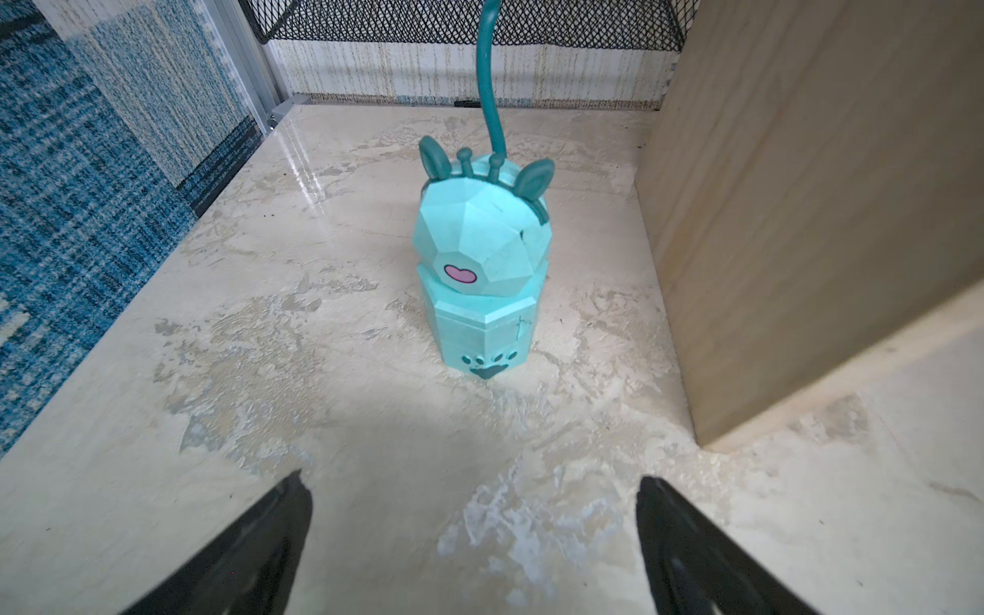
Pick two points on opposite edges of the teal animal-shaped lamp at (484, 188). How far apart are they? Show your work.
Actual size ≈ 4.6 cm
Opposite edges: (425, 185), (544, 192)
Apparent size = √((544 - 425)² + (192 - 185)²) = 119 px
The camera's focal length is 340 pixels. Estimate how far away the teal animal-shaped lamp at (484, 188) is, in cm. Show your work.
Distance = focal length × actual size / apparent size = 340 × 4.6 / 119 = 13.1 cm
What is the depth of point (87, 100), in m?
0.248
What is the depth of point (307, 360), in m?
0.194
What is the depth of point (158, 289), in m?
0.231
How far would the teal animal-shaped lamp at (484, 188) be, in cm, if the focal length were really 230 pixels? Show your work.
Distance = focal length × actual size / apparent size = 230 × 4.6 / 119 = 8.9 cm
